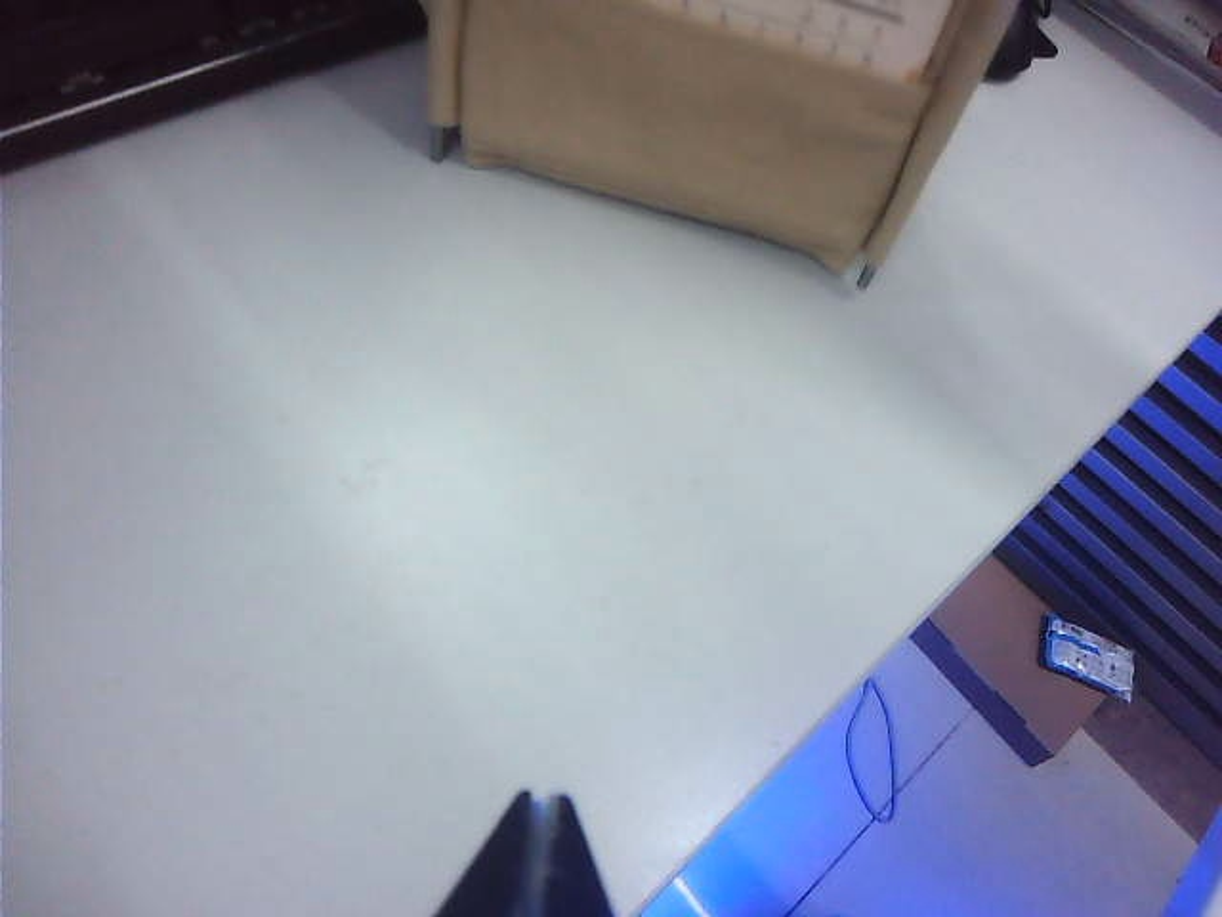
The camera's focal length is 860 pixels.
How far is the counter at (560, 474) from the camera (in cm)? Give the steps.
Actual size ≈ 36.6 cm
Opposite edges: (13, 485), (1070, 465)
Size in the image = √((1070 − 13)² + (485 − 465)²) = 1057 px
Distance = focal length × actual size ÷ size in the image = 860 × 36.6 ÷ 1057 = 29.8 cm
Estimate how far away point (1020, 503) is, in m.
0.330
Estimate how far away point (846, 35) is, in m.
0.299
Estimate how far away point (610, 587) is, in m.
0.275
